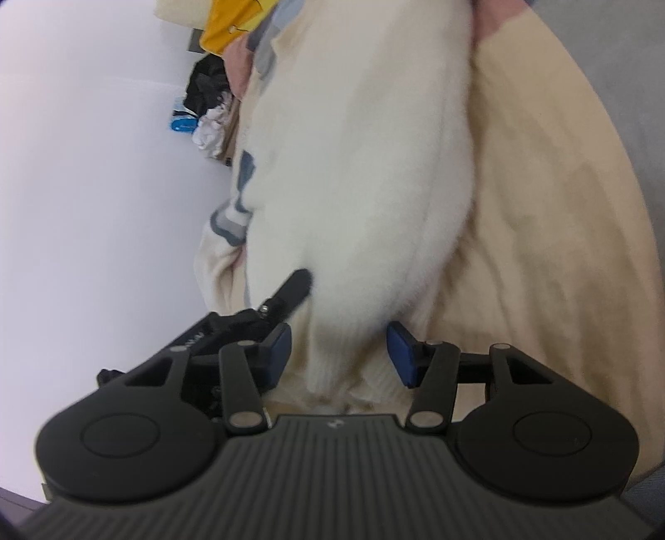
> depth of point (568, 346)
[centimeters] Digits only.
9.2
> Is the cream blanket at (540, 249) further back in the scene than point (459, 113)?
nope
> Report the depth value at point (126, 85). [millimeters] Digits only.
1133
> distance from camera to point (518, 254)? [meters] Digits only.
0.113
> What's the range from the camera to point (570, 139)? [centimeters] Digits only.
8.7
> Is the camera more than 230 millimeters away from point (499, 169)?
nope
